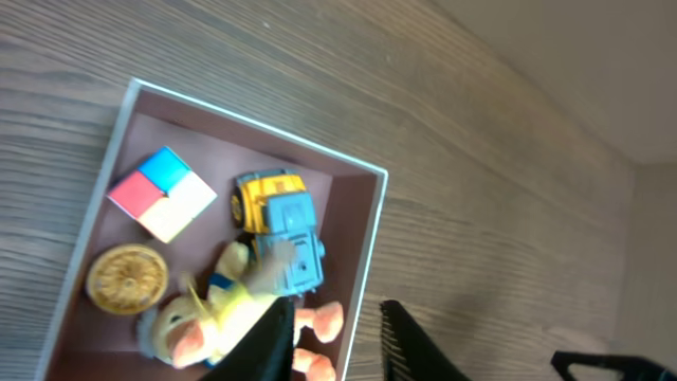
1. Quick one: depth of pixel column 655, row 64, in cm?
43.7 centimetres or so.
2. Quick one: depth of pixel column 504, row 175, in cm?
51.2 centimetres or so.
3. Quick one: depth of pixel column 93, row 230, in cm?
20.1 centimetres or so.
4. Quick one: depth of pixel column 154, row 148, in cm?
27.9 centimetres or so.
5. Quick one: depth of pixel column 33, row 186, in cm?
24.2 centimetres or so.
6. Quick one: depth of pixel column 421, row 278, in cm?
42.8 centimetres or so.
